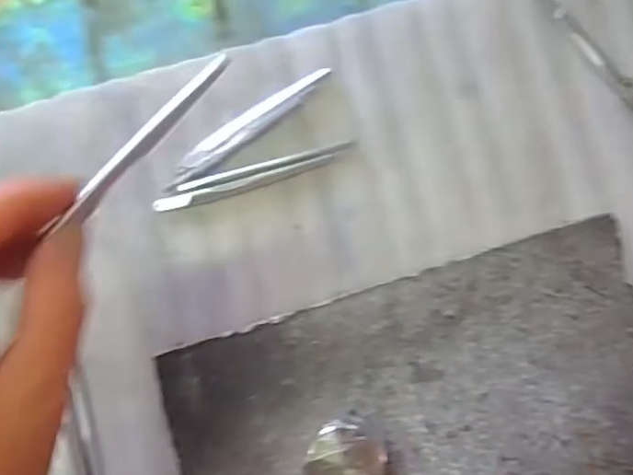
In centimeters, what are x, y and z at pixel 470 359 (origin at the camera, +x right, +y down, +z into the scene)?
(7.1, 5.6, 29.2)

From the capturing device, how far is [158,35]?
385 millimetres

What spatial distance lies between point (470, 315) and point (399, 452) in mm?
71

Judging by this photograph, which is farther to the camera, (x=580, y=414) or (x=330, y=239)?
(x=330, y=239)

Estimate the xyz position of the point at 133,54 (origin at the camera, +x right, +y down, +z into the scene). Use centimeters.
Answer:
(-10.9, -10.9, 38.3)

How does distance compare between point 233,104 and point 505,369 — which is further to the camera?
point 233,104

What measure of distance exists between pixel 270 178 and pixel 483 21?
5.99 inches

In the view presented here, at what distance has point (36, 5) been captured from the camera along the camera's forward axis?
391 millimetres

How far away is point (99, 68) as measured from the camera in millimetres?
380

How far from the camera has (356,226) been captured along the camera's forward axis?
0.356m

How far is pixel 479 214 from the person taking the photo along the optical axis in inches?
13.80

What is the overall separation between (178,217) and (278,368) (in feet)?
0.381

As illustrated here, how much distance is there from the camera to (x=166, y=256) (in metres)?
0.363

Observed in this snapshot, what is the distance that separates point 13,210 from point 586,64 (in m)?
0.307

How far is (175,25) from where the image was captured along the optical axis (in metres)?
0.386

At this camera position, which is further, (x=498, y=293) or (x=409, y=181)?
(x=409, y=181)

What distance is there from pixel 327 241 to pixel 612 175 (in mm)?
163

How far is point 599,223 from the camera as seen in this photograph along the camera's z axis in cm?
29.5

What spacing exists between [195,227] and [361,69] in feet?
0.431

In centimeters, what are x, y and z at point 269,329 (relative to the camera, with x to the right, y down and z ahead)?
(-2.2, 4.3, 29.9)

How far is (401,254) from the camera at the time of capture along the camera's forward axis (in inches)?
13.87
